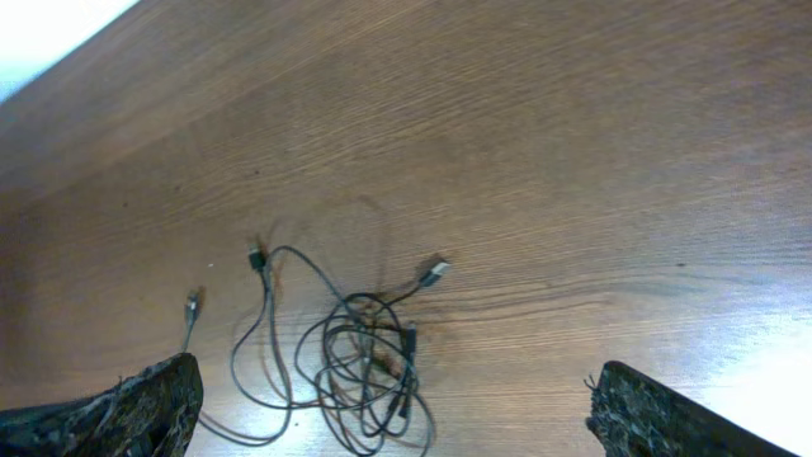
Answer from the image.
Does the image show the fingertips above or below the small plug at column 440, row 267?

In the image, the fingertips are below the small plug at column 440, row 267.

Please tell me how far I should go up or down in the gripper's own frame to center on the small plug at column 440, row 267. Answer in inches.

Go 4.6 in down.

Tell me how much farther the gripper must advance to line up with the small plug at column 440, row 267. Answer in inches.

10.0 in forward.

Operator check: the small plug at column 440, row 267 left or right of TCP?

Easy: right.

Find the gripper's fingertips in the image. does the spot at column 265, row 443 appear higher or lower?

In the image, the spot at column 265, row 443 appears lower than the gripper's fingertips.

